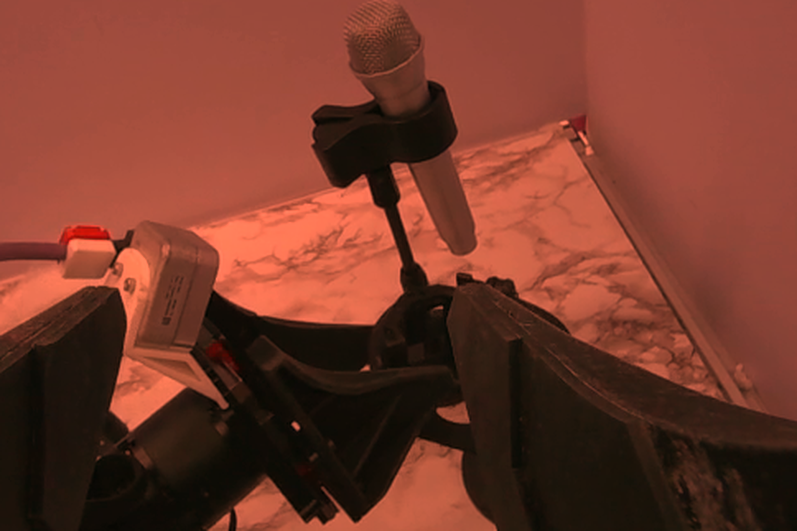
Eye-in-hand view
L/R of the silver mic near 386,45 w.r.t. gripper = Right
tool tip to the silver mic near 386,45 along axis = 0.251 meters
